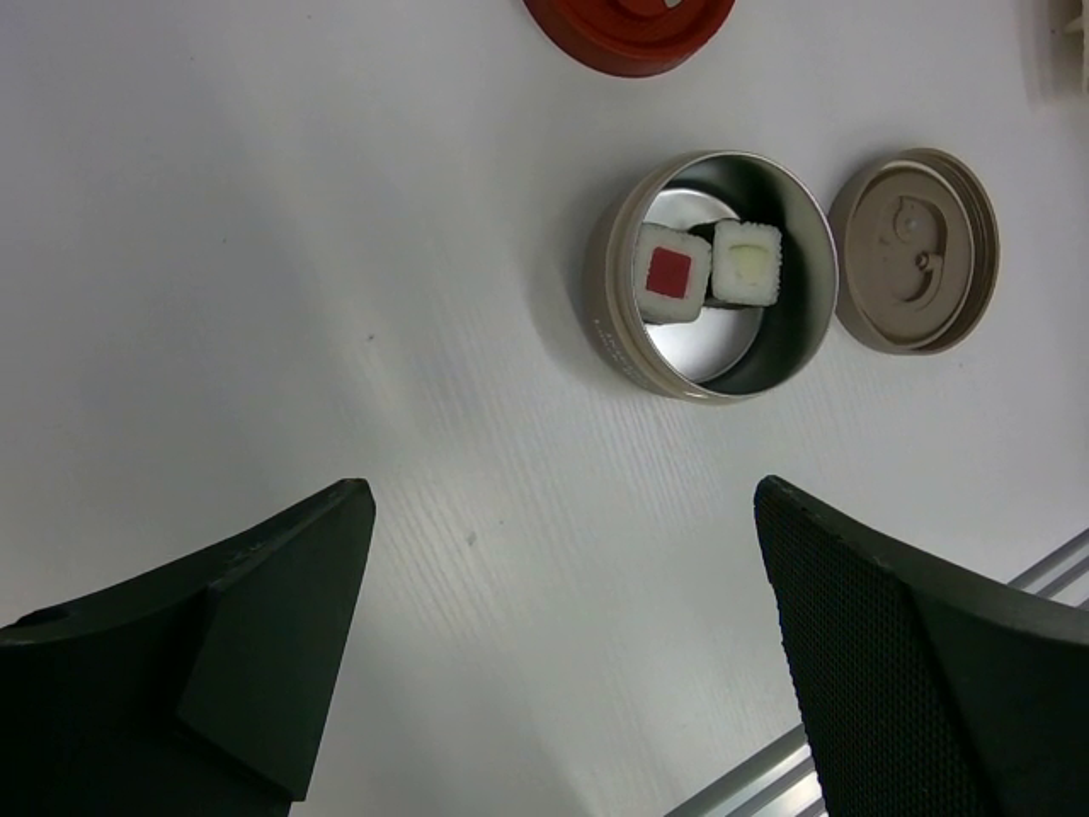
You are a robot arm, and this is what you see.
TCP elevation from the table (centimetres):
16.7
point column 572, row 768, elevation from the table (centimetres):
0.0
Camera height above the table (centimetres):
30.5
